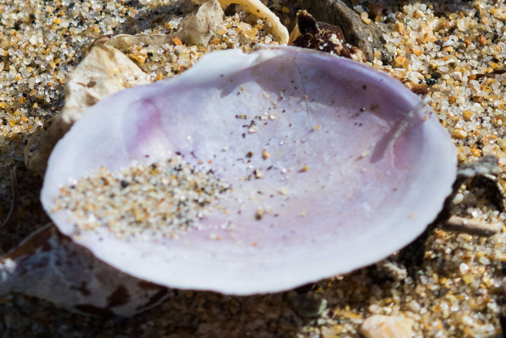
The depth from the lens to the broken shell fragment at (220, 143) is 7.0 cm.
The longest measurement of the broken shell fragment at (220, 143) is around 4.5 cm.
